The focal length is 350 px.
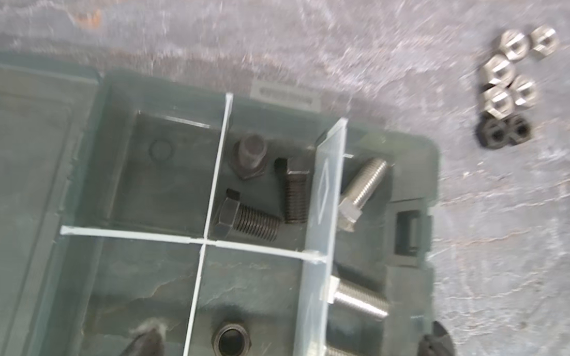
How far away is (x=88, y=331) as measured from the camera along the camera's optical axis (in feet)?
0.676

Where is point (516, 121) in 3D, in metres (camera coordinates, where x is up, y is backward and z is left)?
(0.043, -0.272, -0.185)

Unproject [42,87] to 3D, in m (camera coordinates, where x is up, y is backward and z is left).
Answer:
(0.055, -0.219, 0.154)

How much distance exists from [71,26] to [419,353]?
0.263 meters

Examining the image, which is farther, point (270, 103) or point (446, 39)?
point (446, 39)

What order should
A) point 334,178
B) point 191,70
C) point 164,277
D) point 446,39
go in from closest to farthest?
point 334,178 → point 164,277 → point 191,70 → point 446,39

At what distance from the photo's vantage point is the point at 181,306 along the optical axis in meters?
0.217

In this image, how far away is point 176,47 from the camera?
239mm

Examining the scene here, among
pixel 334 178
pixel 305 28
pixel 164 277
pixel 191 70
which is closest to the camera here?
pixel 334 178

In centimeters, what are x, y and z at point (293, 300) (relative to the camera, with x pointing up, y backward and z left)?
(-7.2, -22.7, -0.6)

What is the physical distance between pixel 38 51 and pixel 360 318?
26.4 centimetres

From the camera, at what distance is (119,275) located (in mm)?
213

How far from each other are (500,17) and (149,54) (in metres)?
0.295

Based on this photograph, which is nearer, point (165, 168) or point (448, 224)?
point (165, 168)

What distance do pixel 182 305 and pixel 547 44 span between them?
0.351 meters

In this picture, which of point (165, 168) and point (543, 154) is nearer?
point (165, 168)

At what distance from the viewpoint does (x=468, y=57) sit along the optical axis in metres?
0.283

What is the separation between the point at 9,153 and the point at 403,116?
26.5 centimetres

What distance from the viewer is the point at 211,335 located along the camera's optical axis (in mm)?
217

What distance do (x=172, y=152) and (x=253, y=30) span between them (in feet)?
0.339

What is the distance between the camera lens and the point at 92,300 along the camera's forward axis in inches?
8.20

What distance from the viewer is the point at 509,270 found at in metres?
0.262

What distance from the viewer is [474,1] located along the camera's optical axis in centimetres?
29.4
